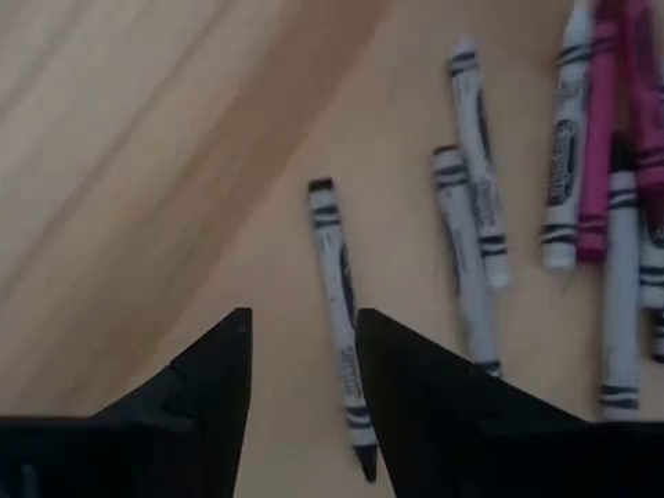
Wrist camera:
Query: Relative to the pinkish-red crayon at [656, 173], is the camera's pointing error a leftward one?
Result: Yes
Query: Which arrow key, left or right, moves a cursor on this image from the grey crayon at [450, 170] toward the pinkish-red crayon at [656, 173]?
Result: Right
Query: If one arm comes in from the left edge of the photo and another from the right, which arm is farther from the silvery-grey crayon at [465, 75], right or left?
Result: Left
